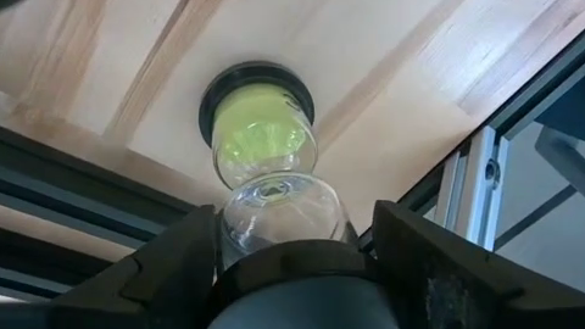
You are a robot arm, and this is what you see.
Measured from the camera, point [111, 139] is 16.0cm away.
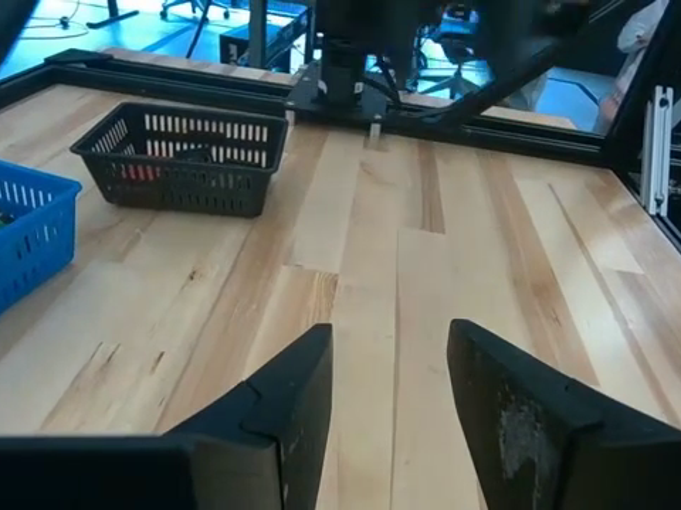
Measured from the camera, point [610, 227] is 45.4cm away.
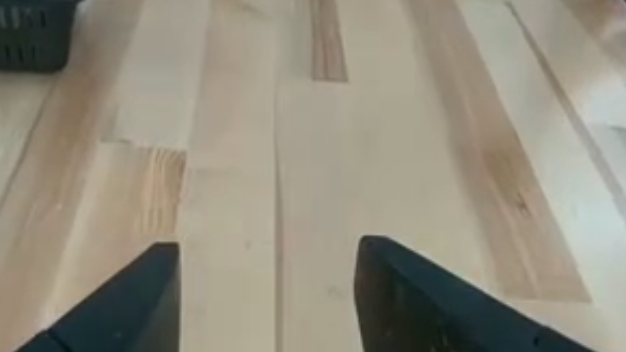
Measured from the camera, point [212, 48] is 42.0cm away.
